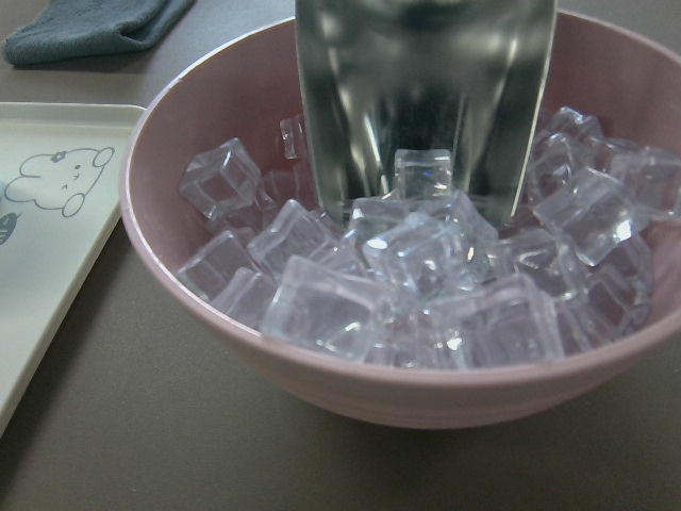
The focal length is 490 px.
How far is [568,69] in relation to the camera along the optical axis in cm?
21.1

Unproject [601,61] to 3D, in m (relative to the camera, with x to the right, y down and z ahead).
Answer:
(0.106, -0.080, 0.200)

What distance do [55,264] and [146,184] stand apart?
0.458 feet

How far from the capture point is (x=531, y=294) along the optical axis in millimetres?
166

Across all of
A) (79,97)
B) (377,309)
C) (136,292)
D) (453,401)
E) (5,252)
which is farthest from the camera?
(79,97)

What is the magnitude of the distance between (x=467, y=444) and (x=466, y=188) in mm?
105

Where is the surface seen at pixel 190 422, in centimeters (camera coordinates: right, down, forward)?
(-6.6, 7.2, 21.8)

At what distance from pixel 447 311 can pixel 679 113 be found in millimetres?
111

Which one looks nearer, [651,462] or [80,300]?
[651,462]

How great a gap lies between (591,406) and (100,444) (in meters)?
0.21

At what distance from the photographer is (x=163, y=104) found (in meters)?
0.19

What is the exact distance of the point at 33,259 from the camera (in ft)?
0.92

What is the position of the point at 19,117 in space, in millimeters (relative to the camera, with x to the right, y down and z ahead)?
(-234, -103, 359)

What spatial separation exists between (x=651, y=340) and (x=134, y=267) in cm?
24.3

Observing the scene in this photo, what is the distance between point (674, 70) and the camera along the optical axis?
177 mm

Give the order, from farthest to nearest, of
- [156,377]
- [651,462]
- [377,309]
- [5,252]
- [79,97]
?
[79,97]
[5,252]
[156,377]
[651,462]
[377,309]

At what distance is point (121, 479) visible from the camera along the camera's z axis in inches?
8.15

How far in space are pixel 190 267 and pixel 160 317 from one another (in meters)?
0.09

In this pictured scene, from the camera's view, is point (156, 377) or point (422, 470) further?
point (156, 377)

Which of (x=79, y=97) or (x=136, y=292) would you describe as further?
(x=79, y=97)

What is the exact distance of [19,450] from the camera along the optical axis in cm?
21.9

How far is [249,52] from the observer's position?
0.708 feet

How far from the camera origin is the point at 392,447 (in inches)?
7.95
